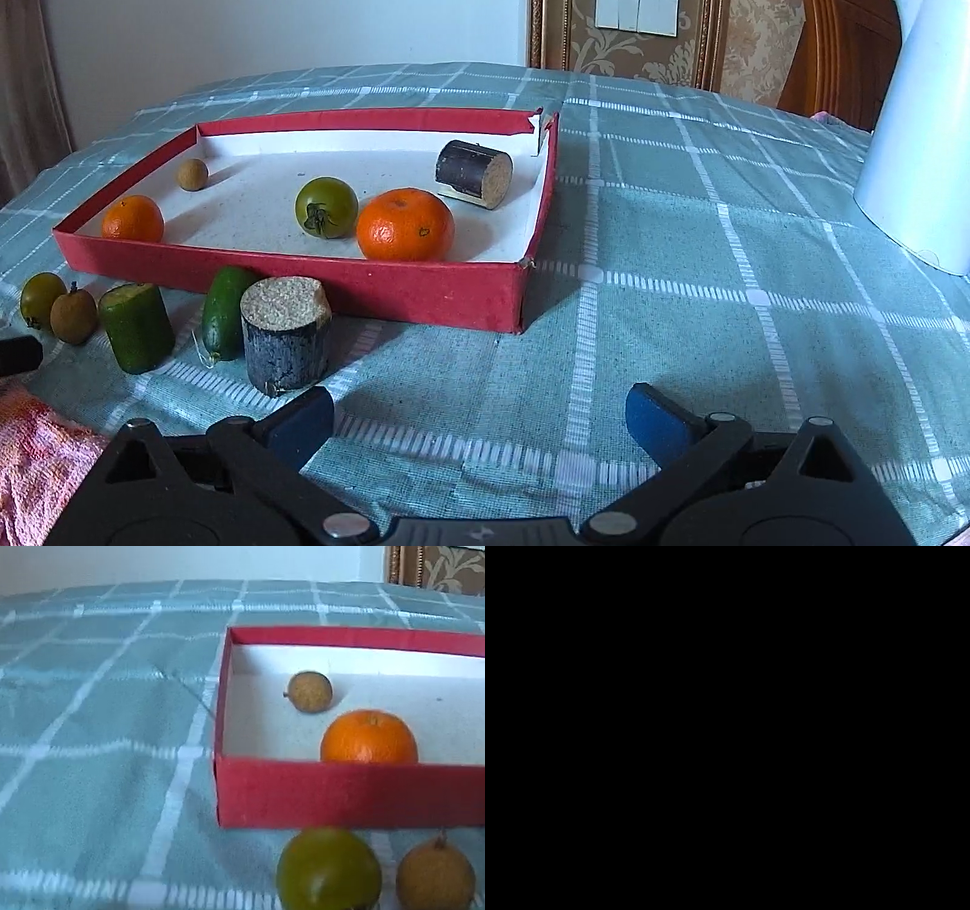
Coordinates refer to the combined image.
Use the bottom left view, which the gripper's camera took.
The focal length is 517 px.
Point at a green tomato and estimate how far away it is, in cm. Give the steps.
Pixel: (327, 879)
Endpoints: (277, 892), (377, 859)
Size in pixels = √((377 − 277)² + (892 − 859)²) = 105 px
Real size ≈ 3.3 cm
Distance = focal length × real size / size in pixels = 517 × 3.3 / 105 = 16.2 cm
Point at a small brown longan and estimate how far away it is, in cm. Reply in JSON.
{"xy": [434, 877], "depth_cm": 16.0}
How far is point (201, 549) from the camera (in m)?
0.856
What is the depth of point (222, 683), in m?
0.270
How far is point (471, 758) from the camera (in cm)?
26.2
